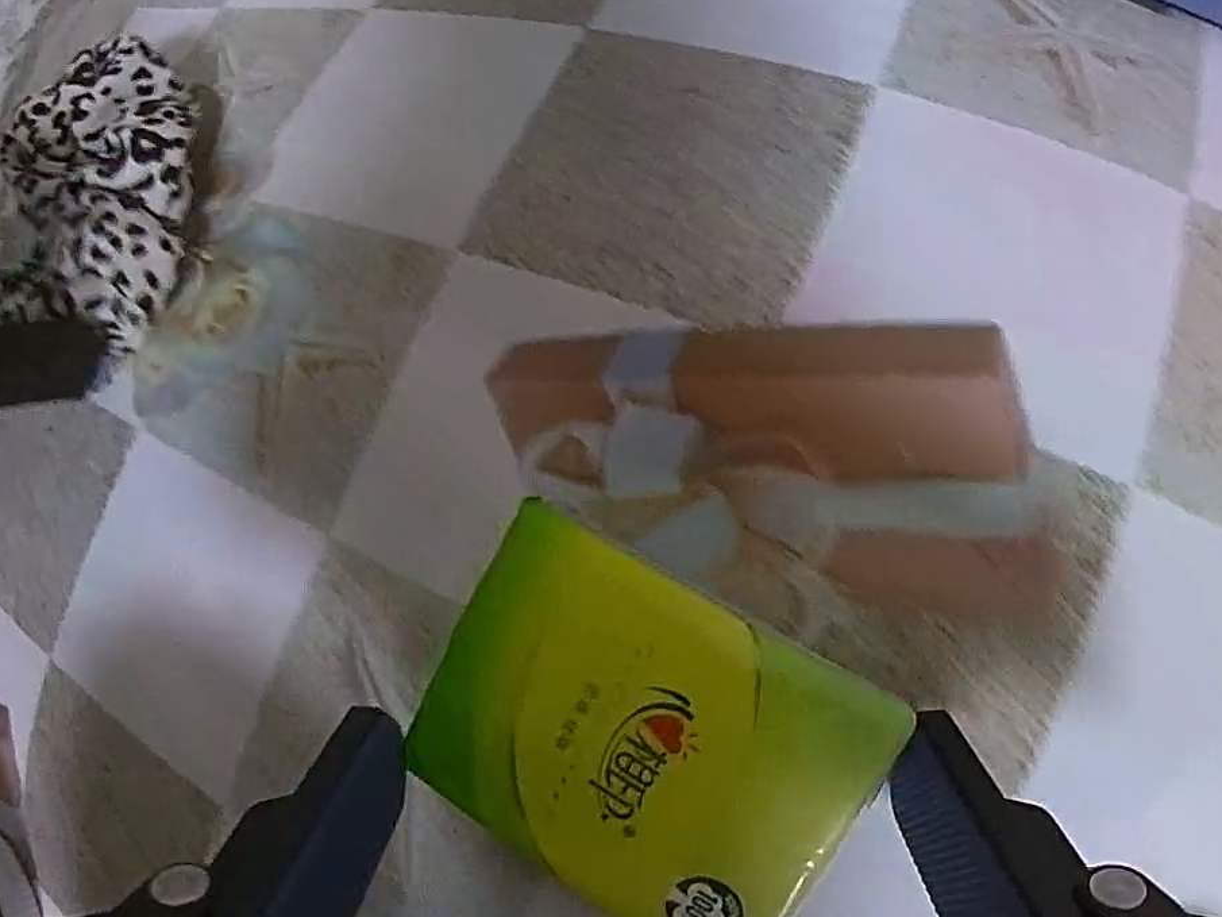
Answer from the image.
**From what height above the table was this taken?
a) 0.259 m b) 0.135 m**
b

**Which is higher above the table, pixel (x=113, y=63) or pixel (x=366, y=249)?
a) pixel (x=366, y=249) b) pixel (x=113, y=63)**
b

